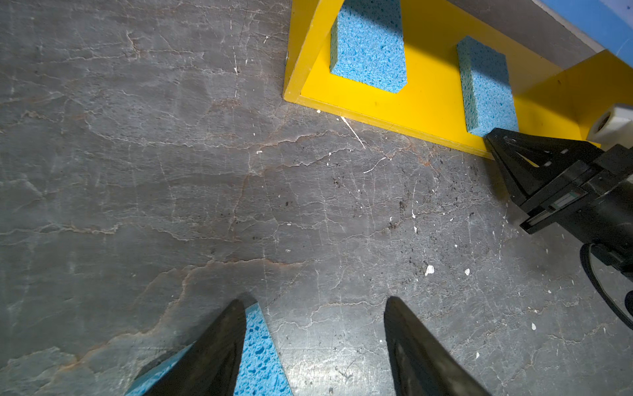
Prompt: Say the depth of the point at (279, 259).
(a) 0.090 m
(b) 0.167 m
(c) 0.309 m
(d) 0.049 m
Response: (b) 0.167 m

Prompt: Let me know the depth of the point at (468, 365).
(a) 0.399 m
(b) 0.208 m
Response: (b) 0.208 m

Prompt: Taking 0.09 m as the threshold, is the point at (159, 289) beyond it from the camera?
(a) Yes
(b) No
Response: (a) Yes

